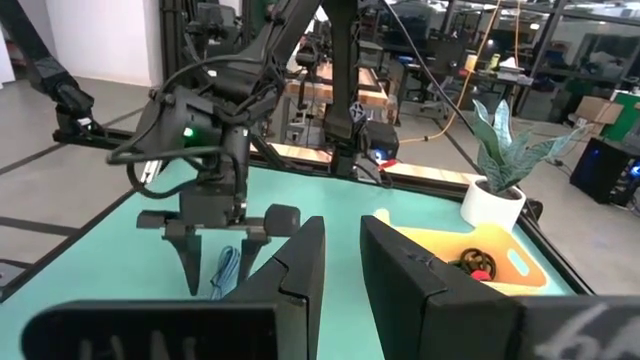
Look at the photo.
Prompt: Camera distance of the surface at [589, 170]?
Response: 290 cm

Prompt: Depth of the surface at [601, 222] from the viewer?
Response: 248 cm

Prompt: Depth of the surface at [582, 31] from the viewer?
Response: 405 cm

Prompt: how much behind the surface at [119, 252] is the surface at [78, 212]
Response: 139 cm

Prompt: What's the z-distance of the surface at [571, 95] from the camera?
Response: 447 cm

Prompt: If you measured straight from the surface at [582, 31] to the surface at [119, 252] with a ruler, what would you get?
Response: 545 cm

